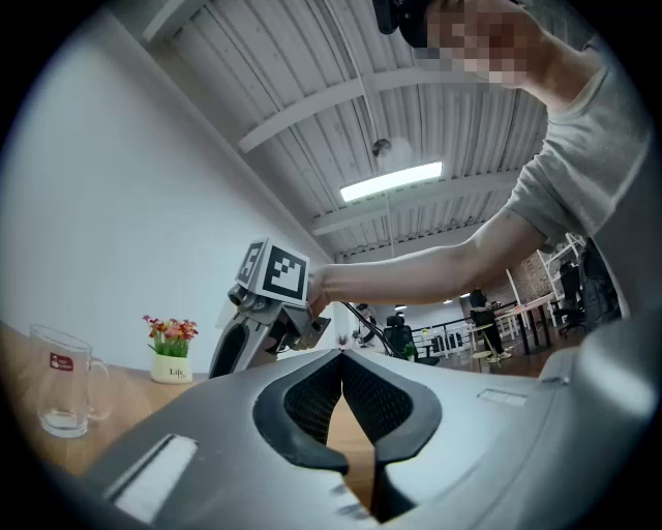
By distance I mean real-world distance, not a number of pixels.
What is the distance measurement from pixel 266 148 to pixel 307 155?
44.5 cm

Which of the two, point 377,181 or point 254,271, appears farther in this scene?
point 377,181

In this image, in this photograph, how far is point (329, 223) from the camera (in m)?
2.082

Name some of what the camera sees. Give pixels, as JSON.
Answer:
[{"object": "glass cup", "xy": [65, 392]}]

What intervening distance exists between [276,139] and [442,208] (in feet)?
8.067

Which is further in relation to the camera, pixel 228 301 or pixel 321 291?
pixel 228 301

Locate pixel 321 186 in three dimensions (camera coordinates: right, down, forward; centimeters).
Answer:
(-13.7, -97.1, 180.8)

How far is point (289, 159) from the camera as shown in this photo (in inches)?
58.06

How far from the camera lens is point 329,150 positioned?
142.6cm

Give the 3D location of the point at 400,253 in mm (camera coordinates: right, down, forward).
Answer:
(1250, -222, 2707)

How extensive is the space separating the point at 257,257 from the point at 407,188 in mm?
2195

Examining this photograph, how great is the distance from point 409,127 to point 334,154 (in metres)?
0.830

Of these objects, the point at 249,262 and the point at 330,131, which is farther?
the point at 330,131

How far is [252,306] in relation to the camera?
170mm

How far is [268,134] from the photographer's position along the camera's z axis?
1101 mm

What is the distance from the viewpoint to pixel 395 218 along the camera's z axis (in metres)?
2.280

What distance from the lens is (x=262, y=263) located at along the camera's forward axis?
16.1 centimetres

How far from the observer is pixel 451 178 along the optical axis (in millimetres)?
1650
